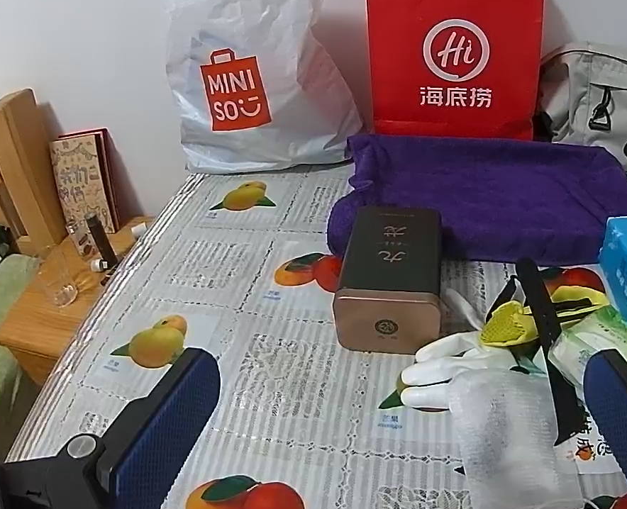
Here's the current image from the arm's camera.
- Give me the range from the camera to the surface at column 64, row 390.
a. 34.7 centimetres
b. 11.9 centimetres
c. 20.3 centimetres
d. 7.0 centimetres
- a
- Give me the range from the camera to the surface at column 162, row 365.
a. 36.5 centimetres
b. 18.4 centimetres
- a
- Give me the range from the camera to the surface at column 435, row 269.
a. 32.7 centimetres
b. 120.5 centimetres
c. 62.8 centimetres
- a
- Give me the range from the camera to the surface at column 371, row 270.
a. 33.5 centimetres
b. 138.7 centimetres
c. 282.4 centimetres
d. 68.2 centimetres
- a
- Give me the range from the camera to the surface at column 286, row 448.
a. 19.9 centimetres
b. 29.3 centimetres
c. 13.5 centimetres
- b
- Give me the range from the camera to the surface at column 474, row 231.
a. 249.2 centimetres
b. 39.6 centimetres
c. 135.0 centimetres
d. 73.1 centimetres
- b
